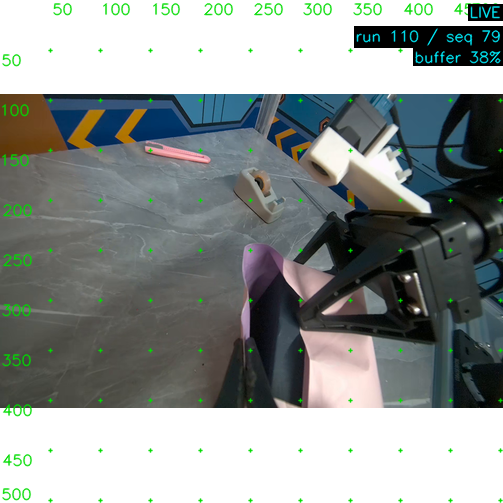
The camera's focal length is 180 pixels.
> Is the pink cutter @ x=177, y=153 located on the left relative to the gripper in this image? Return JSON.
{"estimate": true}
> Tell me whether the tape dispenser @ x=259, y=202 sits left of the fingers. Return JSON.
{"estimate": false}
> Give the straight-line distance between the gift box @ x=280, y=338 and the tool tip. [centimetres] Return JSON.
{"estimate_cm": 4.7}
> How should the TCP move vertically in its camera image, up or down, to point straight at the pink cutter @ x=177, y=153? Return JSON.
{"estimate": "up"}
